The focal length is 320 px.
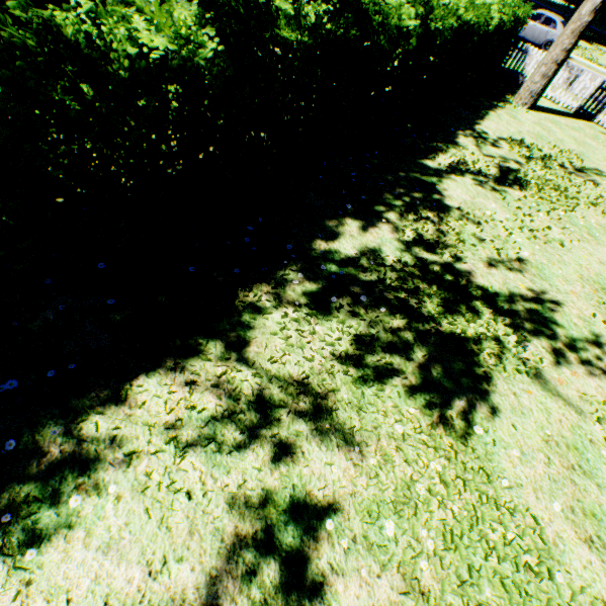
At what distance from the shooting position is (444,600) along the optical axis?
9.05 ft

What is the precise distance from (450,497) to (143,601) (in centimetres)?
278

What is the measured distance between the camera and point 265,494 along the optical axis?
115 inches

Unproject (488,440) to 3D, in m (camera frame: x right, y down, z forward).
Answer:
(2.16, 1.60, 3.74)

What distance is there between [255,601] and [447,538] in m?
1.79

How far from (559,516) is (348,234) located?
14.5 feet

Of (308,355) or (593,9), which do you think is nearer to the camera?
(308,355)

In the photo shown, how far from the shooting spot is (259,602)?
2.50 meters

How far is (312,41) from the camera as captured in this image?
425 cm

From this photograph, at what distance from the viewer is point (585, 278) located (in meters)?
6.26

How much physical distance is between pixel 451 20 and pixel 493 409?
352 inches

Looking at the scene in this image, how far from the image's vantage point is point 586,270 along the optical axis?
644cm

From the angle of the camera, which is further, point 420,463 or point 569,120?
point 569,120

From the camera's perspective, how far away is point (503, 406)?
407cm

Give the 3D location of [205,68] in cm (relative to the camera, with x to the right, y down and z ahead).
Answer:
(-101, -244, 338)

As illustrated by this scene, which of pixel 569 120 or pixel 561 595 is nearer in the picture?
pixel 561 595

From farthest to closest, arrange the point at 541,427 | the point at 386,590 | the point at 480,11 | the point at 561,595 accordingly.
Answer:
the point at 480,11
the point at 541,427
the point at 561,595
the point at 386,590

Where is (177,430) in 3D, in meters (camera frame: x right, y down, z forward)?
(-1.18, 1.20, 3.07)

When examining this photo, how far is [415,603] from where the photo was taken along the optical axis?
269 cm

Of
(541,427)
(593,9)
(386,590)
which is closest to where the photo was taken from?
(386,590)

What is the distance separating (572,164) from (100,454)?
13.5 meters

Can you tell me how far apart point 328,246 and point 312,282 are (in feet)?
2.78

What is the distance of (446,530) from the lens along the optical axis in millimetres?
3035
